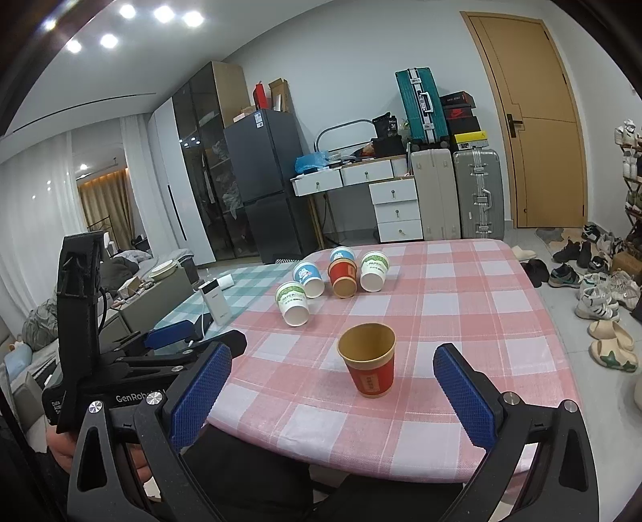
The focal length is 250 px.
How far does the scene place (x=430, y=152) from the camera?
1.509 metres

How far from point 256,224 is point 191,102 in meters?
1.802

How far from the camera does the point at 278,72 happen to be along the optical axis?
78.13 inches

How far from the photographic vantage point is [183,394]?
71mm

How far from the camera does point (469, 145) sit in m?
1.463

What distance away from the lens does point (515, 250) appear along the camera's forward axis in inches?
57.65

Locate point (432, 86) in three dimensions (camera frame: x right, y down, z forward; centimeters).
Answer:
(74.8, -139.7, 129.6)

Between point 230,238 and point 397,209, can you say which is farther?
point 230,238

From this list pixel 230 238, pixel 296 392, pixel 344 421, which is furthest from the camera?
pixel 230 238

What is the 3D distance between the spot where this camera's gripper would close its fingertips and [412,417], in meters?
0.218

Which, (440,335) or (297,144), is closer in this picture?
(440,335)

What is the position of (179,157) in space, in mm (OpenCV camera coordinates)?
(-1880, -1468, 2360)

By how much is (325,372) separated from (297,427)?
109 mm

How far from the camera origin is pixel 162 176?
8.442ft

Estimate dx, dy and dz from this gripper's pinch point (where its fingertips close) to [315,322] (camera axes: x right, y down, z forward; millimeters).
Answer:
(-34, 63, 388)

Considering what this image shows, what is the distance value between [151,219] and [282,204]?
204.0 cm

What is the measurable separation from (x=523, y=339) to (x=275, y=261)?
2287mm

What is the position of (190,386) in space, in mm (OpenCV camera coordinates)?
(-54, 42, 76)

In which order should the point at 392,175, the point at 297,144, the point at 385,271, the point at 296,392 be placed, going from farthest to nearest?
the point at 297,144
the point at 392,175
the point at 385,271
the point at 296,392

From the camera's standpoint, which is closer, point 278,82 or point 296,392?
point 296,392

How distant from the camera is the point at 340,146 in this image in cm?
214.1

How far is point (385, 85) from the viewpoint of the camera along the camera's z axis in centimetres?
175.5

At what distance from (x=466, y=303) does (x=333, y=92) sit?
240.8cm

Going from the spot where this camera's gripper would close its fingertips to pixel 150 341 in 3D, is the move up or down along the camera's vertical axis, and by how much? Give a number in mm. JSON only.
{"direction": "down", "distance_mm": 29}

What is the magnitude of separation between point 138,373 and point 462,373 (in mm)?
165

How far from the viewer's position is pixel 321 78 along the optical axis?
1.903 metres

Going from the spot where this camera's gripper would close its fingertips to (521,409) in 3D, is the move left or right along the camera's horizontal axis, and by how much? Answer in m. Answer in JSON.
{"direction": "right", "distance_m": 0.066}
